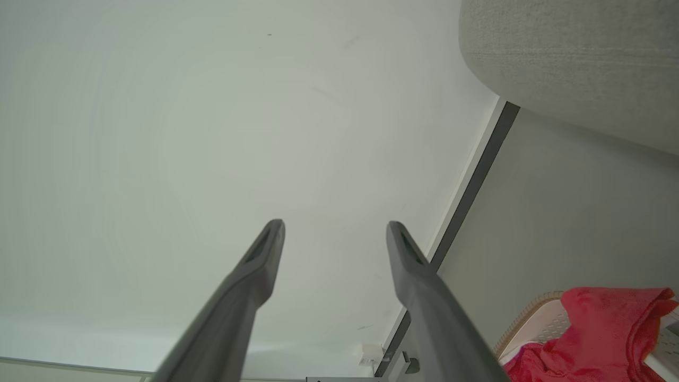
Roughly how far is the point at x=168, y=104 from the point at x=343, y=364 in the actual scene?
I'd say 113.0 cm.
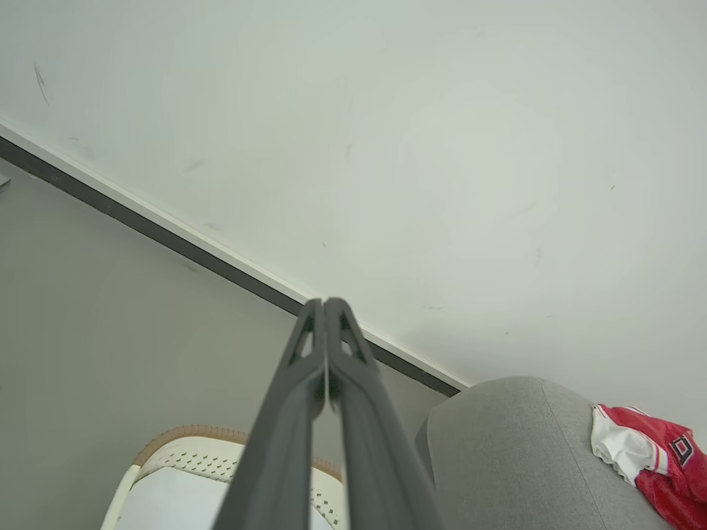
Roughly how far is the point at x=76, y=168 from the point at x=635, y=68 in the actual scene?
I'd say 89.9 cm.
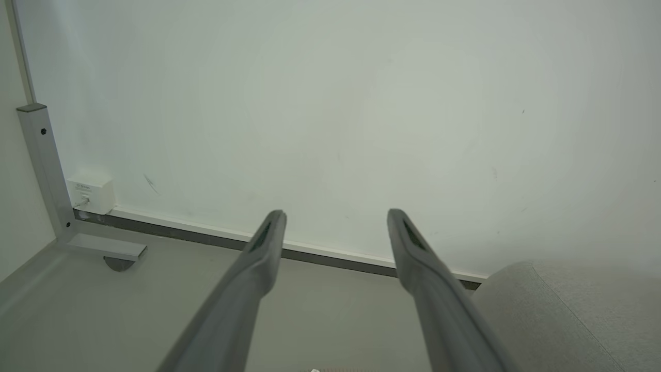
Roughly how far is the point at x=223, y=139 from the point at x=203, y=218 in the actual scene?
I'd say 25.3 cm.
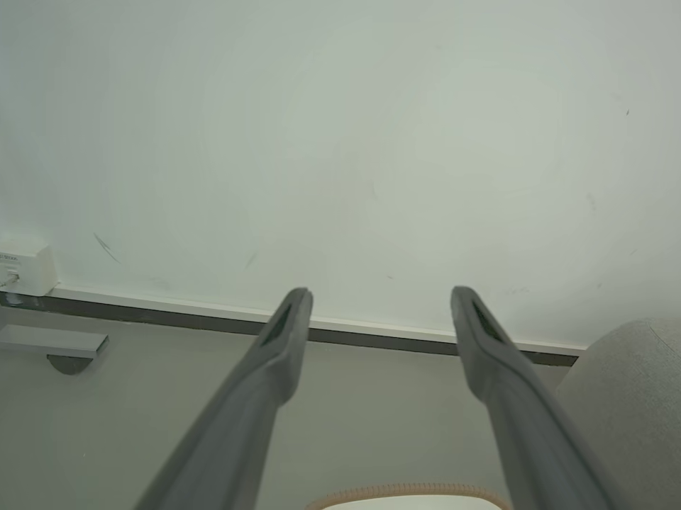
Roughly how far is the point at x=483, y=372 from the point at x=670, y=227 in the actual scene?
I'd say 86.3 cm.
